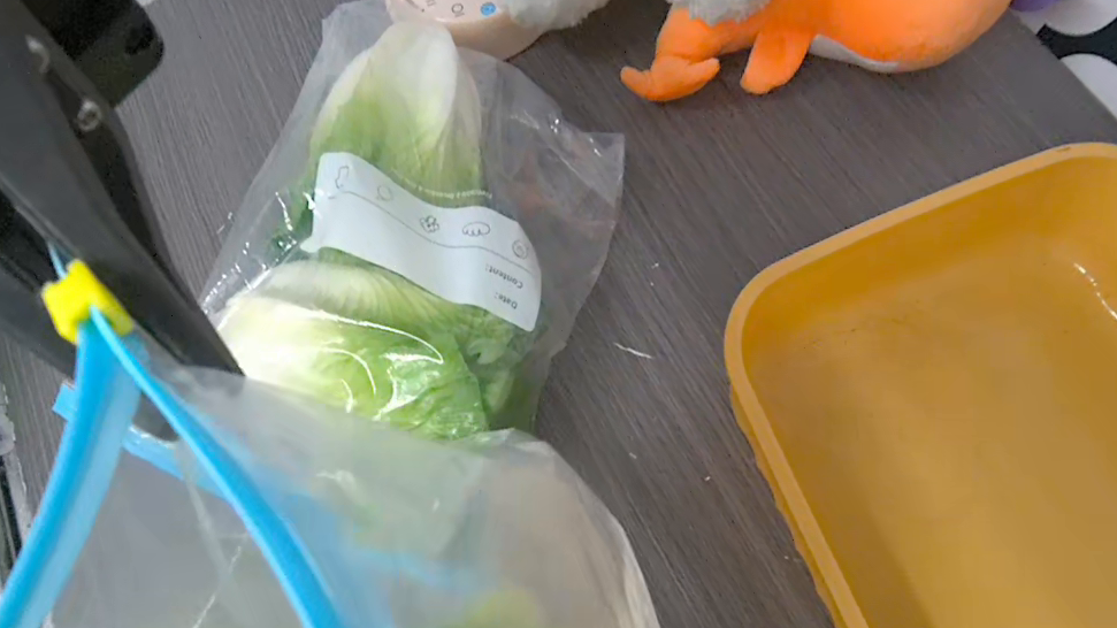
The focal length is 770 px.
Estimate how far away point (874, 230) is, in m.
0.383
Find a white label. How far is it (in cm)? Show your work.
Position in the image: (464, 253)
Edges: (314, 197), (540, 280)
Span in pixels = sqrt((540 - 314)**2 + (280 - 197)**2) = 241 px
Actual span ~ 12.2 cm
Depth = focal length * actual span / span in pixels = 770 * 12.2 / 241 = 39.0 cm
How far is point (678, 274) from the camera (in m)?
0.473
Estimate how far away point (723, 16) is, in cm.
43.8
